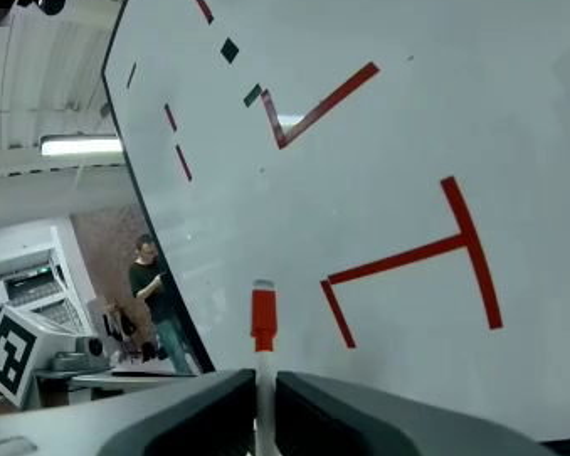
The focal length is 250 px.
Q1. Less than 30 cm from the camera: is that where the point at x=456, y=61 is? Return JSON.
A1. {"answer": true}

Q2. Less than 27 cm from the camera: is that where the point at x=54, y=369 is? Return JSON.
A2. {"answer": true}

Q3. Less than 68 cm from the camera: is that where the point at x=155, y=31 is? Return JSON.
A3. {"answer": true}

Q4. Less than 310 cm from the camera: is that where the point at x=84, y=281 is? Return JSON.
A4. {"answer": false}

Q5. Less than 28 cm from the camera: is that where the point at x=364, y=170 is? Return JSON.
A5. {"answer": true}

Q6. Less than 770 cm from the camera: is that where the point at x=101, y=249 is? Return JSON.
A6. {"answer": true}

